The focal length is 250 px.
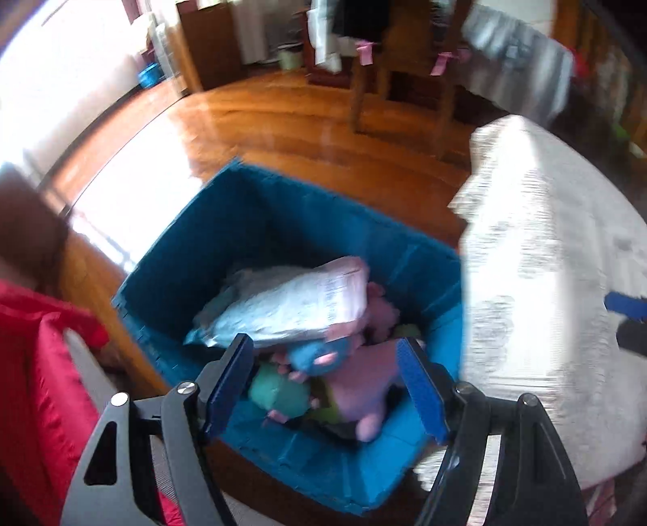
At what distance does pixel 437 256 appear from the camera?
363 mm

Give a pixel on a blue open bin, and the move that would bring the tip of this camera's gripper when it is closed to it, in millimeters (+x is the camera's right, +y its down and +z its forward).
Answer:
[259,227], offset (-157, -149, 457)

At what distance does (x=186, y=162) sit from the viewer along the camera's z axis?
3.291 ft

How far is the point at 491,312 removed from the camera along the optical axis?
0.779 feet

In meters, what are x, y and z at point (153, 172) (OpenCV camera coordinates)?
(-0.914, -0.544, 1.021)

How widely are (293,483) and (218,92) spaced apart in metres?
2.161

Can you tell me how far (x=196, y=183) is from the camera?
91.3 centimetres

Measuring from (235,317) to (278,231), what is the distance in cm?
23.5

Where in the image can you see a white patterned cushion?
[546,283]

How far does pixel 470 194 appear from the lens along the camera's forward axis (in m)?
0.495

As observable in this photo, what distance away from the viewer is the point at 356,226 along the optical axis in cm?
42.1

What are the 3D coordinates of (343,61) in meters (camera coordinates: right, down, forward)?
(0.111, -1.212, 1.033)

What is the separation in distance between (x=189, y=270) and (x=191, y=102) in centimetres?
178.4

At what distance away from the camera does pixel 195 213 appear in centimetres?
46.6

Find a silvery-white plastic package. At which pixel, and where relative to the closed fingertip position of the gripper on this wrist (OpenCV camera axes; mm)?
[291, 304], offset (-56, 17, 302)

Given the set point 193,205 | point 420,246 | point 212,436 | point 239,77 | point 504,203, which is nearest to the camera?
point 212,436

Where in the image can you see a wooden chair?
[411,54]

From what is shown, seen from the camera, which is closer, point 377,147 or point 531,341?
point 531,341

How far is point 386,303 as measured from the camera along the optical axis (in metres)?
0.525

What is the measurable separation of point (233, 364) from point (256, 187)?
0.465 meters

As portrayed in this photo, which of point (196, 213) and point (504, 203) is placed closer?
point (504, 203)
